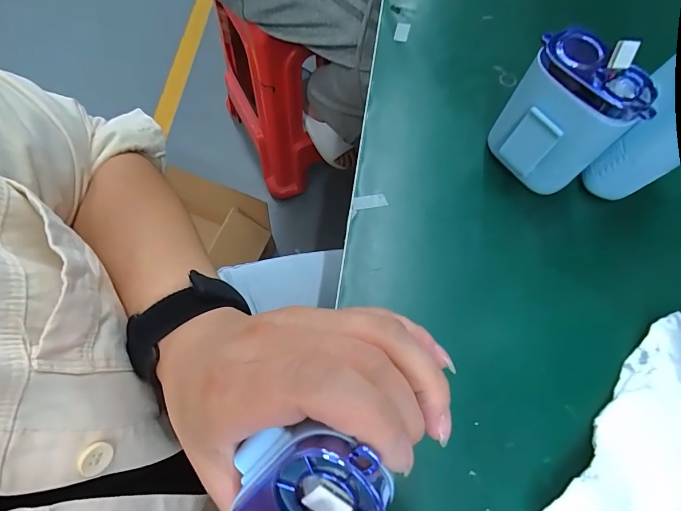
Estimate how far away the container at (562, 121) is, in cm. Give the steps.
Edge pixels: (613, 52), (520, 182)
Physical size ≈ 10.4 cm
Apparent size = √((613 − 520)² + (182 − 52)²) = 160 px
Focal length ≈ 370 px
Depth = focal length × physical size ÷ apparent size = 370 × 10.4 ÷ 160 = 24.1 cm
